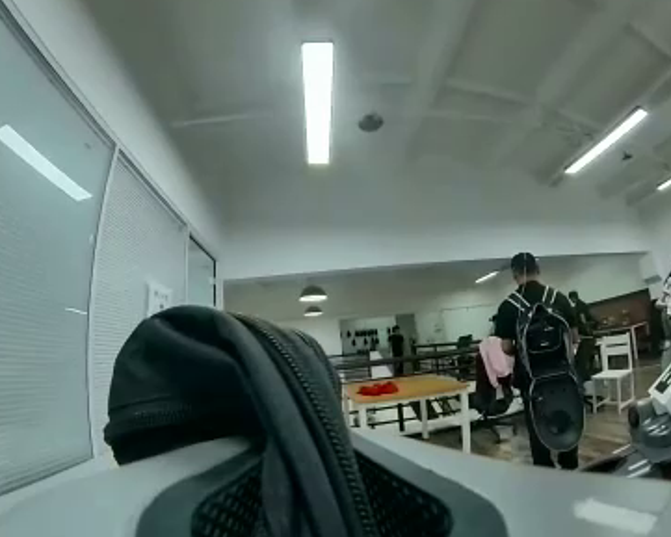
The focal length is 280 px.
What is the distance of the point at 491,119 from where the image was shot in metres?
3.136

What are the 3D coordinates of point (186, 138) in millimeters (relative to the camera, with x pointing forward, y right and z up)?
(2409, -1413, 1300)

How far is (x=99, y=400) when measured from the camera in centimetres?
96.7

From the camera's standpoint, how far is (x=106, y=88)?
116.5cm

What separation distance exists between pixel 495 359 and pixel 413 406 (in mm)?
1508

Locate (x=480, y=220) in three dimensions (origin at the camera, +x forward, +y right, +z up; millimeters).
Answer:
(3862, 2081, 712)

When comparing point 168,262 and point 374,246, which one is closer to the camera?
point 168,262

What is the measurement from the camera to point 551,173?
4.202 meters

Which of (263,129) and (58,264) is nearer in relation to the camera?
(58,264)

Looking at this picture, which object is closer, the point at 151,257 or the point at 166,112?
the point at 151,257

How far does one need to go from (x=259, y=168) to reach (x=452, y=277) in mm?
3993

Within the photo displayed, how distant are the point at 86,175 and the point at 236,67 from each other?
1780 millimetres

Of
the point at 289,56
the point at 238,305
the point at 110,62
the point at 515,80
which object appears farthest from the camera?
the point at 238,305

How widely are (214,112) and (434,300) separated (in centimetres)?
468.9

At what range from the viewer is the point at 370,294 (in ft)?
17.094

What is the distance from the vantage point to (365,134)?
336.0 cm

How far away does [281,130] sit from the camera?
293.5cm

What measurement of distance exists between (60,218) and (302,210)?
2.913 metres

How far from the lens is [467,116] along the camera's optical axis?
3093mm

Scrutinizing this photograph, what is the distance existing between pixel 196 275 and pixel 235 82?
1927mm

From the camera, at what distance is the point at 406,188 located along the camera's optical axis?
3.862 meters

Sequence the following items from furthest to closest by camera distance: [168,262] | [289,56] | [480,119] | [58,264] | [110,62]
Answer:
[480,119]
[289,56]
[168,262]
[110,62]
[58,264]

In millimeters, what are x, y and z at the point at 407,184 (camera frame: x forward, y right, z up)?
(3879, 1020, 1176)
